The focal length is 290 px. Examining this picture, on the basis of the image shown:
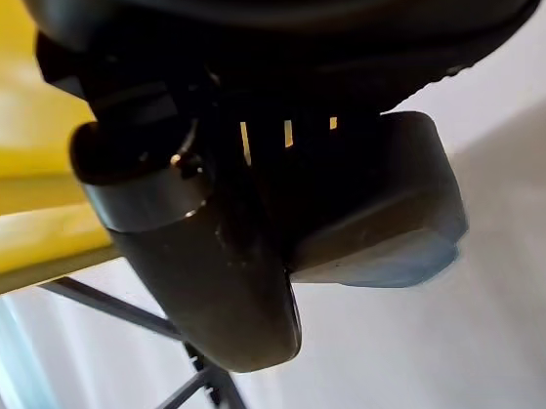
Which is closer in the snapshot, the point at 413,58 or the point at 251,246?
the point at 413,58

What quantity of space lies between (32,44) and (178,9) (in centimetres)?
15.8

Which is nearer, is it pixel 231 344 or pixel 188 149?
pixel 188 149

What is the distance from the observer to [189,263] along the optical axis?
69mm

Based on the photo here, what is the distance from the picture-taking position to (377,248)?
0.081m

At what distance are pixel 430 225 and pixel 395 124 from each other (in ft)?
0.094

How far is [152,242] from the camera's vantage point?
0.205 feet

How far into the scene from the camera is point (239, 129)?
70 mm

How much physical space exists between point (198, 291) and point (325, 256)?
37 millimetres

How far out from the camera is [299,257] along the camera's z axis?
0.088 meters

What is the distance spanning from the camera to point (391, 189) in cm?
7.6

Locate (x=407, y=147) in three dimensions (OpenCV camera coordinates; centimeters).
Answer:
(3.5, -1.5, 7.6)

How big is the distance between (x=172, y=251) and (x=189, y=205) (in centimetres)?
1.2

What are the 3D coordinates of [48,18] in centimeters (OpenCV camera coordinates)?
(-3.5, -2.9, 4.8)

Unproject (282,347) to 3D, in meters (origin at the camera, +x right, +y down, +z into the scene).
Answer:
(0.003, 0.048, 0.096)

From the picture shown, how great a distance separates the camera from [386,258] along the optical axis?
0.085 meters

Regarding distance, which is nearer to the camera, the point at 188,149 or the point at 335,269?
the point at 188,149

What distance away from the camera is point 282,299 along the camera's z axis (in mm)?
89

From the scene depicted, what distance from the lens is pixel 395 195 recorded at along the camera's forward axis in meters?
0.076

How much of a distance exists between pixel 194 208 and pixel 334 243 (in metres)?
0.041

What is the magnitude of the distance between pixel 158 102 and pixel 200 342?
0.064 m
